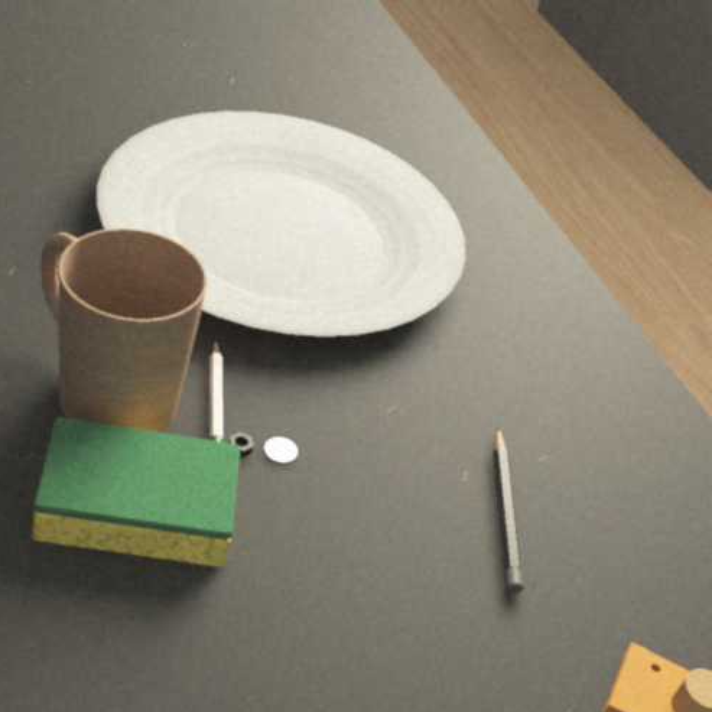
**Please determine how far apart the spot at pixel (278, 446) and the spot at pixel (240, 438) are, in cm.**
2

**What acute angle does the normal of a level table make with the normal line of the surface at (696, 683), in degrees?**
0

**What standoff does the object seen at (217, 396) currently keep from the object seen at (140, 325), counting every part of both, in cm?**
2

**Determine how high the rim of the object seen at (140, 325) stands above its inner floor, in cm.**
9

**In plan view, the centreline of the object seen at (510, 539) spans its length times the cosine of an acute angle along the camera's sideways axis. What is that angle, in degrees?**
89

